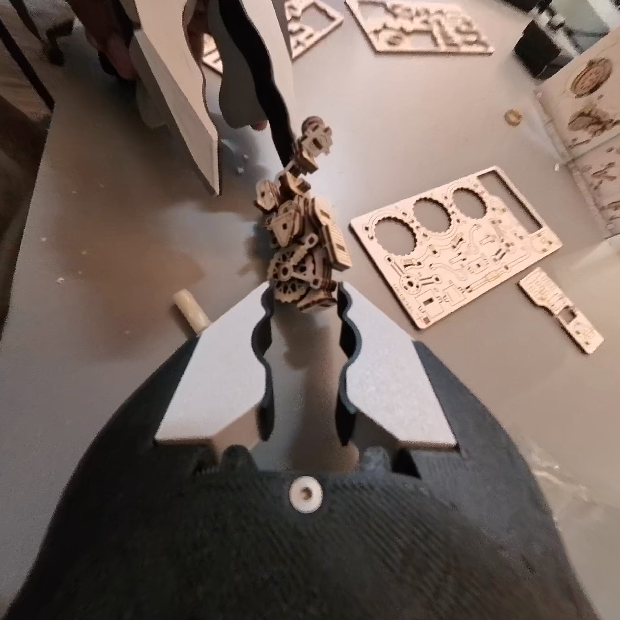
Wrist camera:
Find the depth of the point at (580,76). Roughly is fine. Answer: Around 25 cm.
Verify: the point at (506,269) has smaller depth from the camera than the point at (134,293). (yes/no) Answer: No.
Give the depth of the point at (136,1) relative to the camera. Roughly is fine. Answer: Around 10 cm.
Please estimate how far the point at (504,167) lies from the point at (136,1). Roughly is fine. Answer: Around 29 cm.
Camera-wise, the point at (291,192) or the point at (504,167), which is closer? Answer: The point at (291,192).
